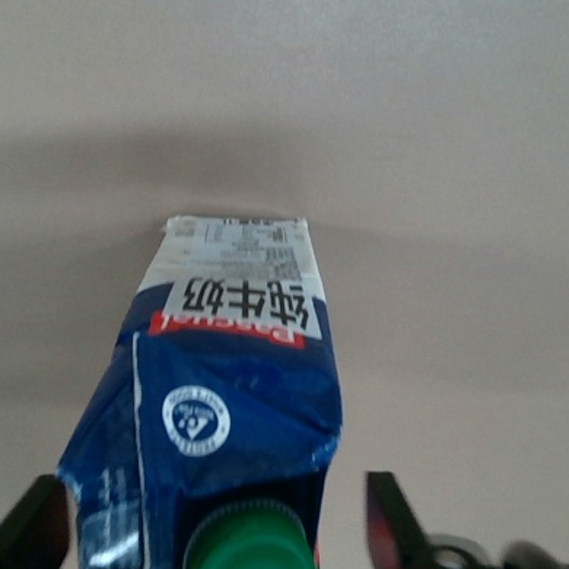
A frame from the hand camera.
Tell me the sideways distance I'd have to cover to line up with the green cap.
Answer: Measured sideways from the fingers, the position of the green cap is 0.010 m to the right.
